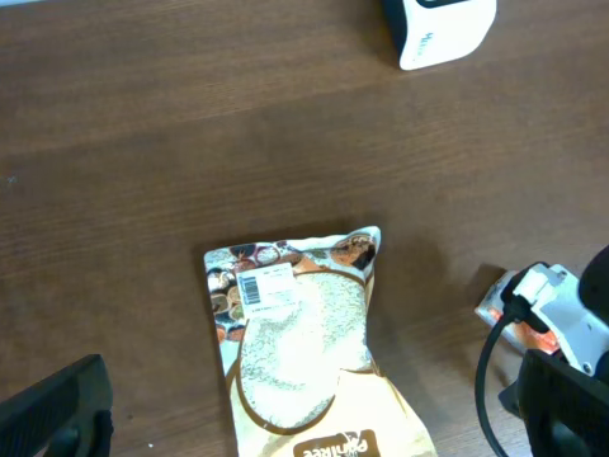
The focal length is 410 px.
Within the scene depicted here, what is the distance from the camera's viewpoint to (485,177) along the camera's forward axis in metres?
0.41

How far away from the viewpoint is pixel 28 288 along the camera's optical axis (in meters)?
0.35

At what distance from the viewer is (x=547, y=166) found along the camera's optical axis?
0.41m

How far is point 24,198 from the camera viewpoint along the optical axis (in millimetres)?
368

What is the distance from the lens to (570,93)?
0.43 meters

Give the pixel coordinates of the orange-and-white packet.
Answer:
(539, 339)

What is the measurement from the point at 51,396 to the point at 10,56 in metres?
0.43

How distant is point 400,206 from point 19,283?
343mm

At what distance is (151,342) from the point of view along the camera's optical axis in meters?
0.35

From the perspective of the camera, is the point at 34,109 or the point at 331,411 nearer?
the point at 331,411

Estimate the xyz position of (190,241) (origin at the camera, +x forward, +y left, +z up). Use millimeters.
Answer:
(373, 101, -12)

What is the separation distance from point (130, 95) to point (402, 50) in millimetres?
261

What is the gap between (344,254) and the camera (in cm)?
35.8

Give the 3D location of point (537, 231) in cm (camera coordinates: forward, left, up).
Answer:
(40.0, -23.1, -0.3)

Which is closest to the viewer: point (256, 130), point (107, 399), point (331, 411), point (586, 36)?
point (107, 399)

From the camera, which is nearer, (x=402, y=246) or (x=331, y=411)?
(x=331, y=411)

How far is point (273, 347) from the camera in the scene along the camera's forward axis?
35.1cm

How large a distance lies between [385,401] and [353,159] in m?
0.22
